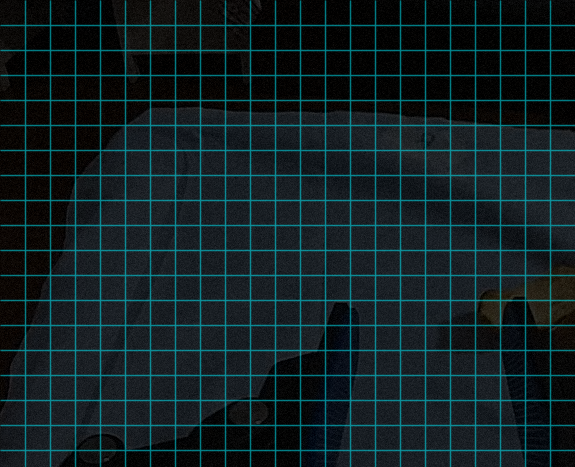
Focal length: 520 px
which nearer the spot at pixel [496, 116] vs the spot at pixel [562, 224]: the spot at pixel [562, 224]
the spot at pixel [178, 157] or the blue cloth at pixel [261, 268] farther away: the spot at pixel [178, 157]
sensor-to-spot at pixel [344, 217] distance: 28.2 cm
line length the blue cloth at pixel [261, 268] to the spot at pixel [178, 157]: 10.0 cm
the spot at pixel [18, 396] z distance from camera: 21.8 cm
